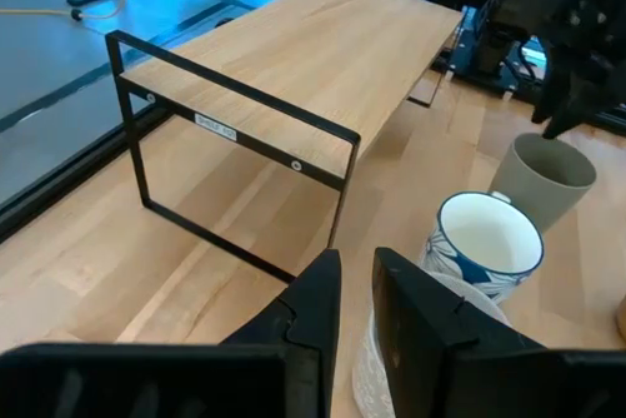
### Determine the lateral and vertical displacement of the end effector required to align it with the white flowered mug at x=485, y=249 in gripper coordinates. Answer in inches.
Right 4.5 in, down 3.4 in

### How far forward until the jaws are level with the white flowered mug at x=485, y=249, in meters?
0.178 m

